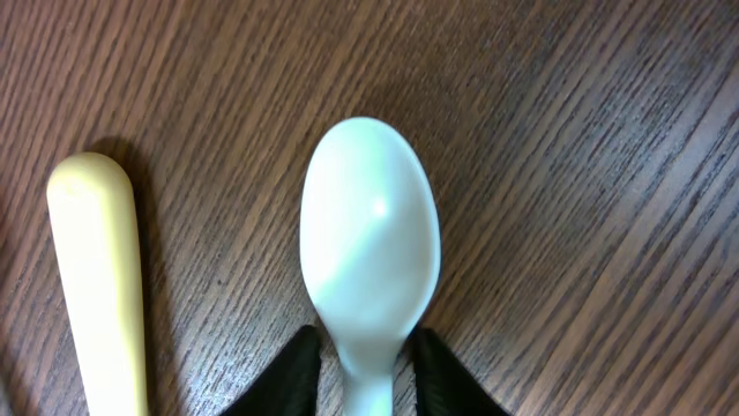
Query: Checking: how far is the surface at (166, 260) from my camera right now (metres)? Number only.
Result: 0.104
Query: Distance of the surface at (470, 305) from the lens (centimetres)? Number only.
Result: 9.8
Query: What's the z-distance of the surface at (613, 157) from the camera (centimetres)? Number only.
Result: 9.1
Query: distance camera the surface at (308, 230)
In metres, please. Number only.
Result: 0.091
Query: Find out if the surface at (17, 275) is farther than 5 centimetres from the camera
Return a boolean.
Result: True
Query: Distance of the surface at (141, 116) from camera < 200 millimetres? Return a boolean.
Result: True
